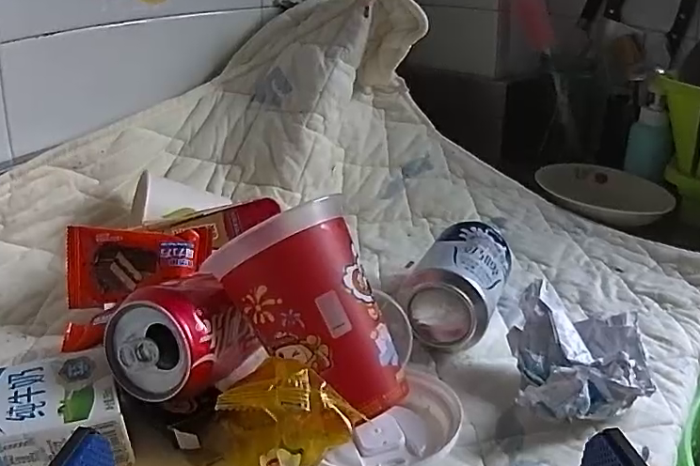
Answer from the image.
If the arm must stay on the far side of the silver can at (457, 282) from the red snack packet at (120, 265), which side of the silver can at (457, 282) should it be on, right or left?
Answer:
Right.
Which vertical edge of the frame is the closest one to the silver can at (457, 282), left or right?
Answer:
Right.
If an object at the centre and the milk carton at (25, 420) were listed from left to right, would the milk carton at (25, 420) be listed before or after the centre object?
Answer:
Before.
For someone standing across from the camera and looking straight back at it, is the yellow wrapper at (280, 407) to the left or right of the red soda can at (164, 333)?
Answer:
Left.
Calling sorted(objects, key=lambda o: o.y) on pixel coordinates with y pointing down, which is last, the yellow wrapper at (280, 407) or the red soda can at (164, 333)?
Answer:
The yellow wrapper.
